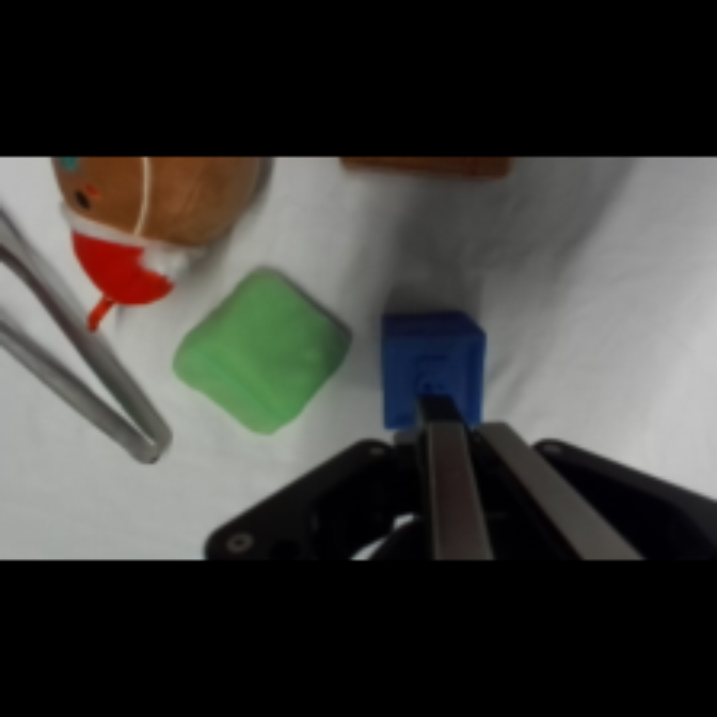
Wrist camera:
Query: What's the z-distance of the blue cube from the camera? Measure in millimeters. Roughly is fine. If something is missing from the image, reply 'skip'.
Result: 214 mm
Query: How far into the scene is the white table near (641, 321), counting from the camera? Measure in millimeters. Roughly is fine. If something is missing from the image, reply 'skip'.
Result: 253 mm
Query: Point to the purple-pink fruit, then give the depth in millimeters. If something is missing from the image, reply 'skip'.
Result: skip
